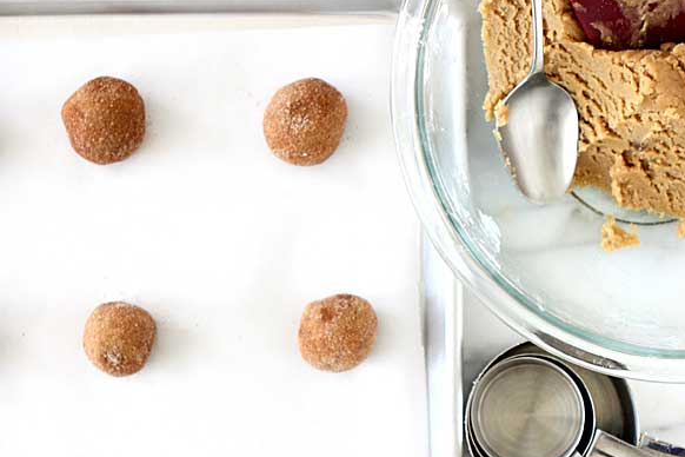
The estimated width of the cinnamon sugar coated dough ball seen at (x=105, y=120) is 0.037 m.
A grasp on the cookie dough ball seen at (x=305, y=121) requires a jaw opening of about 0.035 m.
